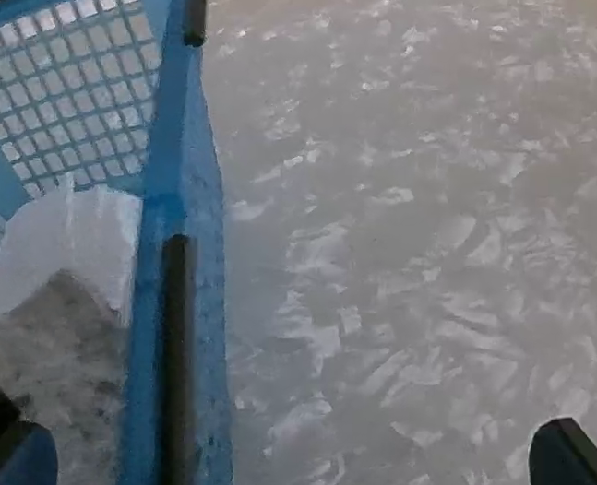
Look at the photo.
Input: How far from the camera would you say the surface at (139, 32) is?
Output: Looks like 256 mm.
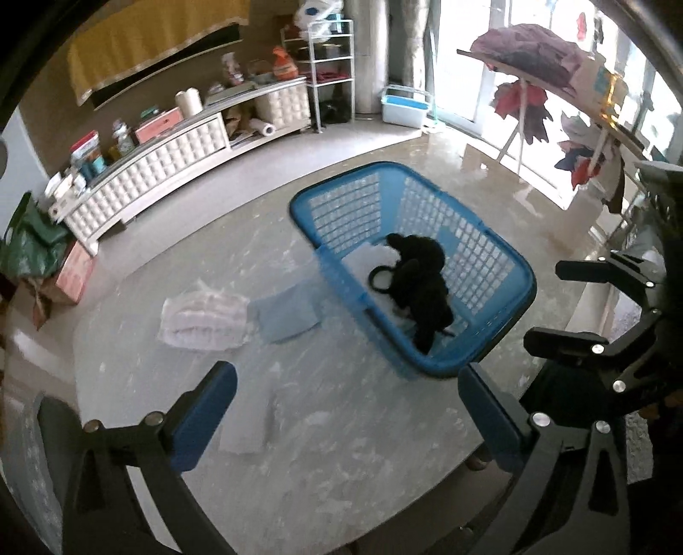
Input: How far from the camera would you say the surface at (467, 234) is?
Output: Looks like 293 mm.
